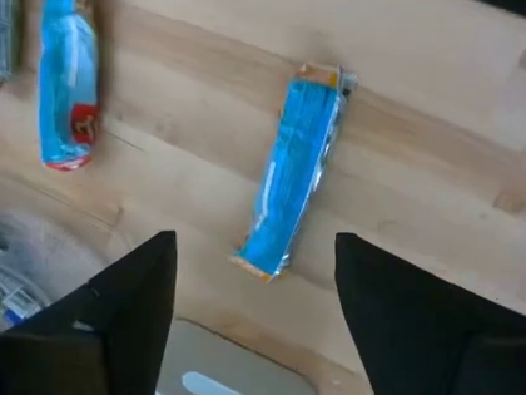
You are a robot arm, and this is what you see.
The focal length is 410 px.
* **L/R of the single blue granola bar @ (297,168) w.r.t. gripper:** right
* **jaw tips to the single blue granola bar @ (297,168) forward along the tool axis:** 12.4 cm
